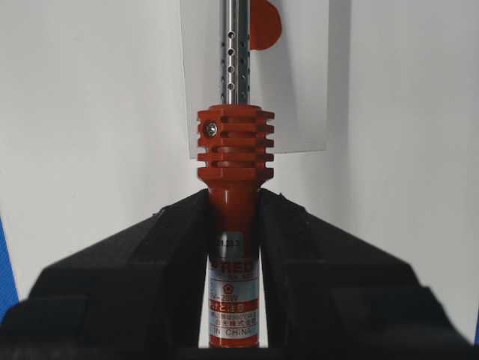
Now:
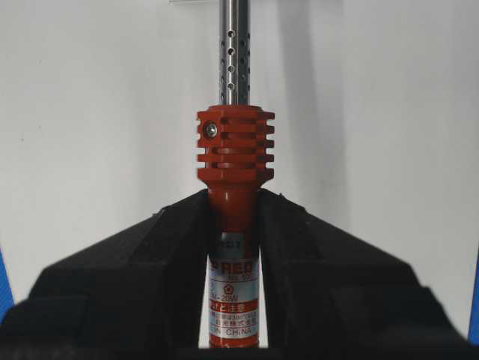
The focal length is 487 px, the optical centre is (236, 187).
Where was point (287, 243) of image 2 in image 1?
on the gripper
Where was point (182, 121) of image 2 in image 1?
hidden
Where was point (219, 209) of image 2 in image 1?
moved
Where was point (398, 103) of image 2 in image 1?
[407, 229]
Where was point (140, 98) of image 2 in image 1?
hidden
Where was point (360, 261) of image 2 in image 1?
on the gripper
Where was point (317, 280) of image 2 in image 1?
on the gripper
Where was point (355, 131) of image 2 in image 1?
hidden
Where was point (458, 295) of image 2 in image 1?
out of view
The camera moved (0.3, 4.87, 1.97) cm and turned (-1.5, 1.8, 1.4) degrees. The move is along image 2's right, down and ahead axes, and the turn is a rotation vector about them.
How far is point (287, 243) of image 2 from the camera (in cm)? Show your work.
In image 1: it moves with the camera, so can't triangulate
Estimated depth ≈ 9.9 cm
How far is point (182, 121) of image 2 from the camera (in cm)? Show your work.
In image 1: hidden, so can't triangulate
Estimated depth ≈ 20.4 cm
